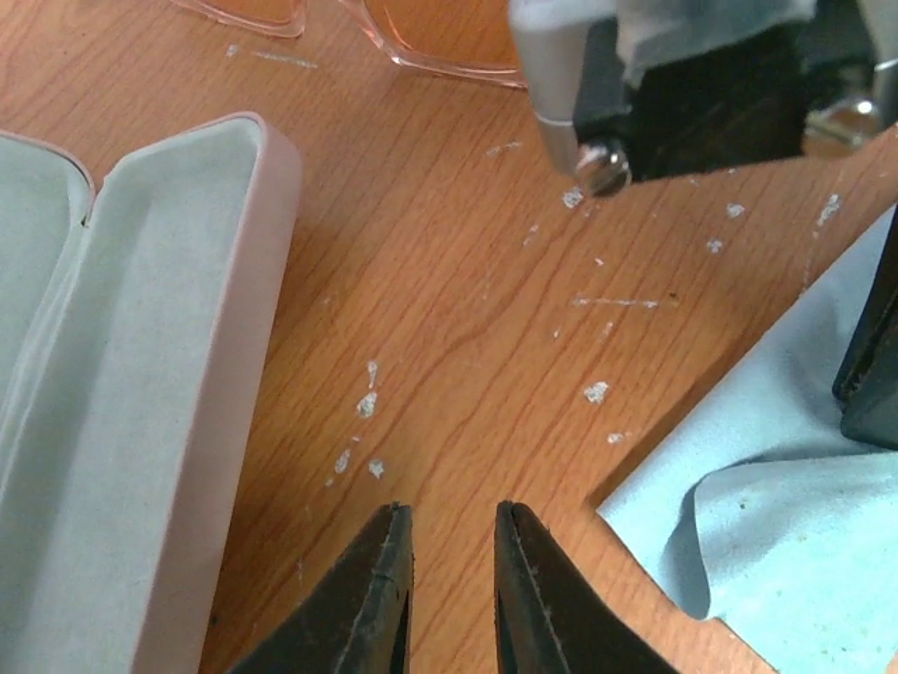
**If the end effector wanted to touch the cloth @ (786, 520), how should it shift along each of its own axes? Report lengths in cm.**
right by 7.9 centimetres, down by 2.1 centimetres, forward by 2.7 centimetres

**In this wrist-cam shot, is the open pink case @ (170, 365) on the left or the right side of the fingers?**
left

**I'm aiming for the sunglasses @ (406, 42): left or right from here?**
left

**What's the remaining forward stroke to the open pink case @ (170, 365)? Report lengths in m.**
0.048 metres

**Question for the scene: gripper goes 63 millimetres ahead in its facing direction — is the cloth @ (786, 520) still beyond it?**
no

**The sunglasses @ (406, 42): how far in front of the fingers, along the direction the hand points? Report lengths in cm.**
12.7 centimetres

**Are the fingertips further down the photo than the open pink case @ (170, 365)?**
yes

